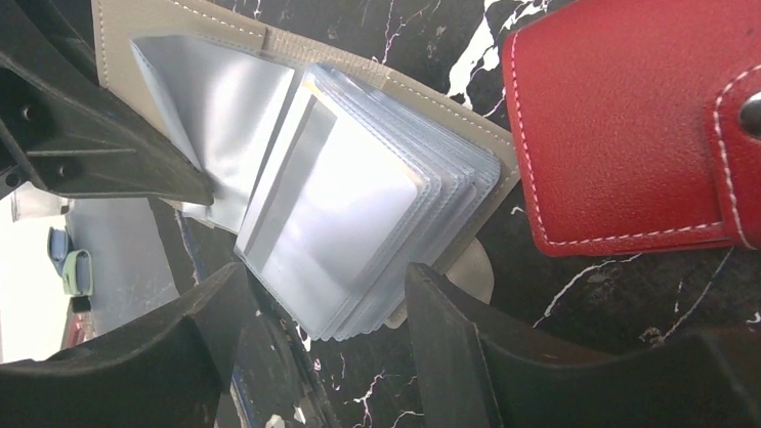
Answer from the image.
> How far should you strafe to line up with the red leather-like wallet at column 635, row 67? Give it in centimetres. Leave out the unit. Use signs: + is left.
-7.3
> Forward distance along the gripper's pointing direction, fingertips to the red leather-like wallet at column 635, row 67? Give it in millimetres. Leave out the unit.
10
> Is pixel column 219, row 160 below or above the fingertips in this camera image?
above
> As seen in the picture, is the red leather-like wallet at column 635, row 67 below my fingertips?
no
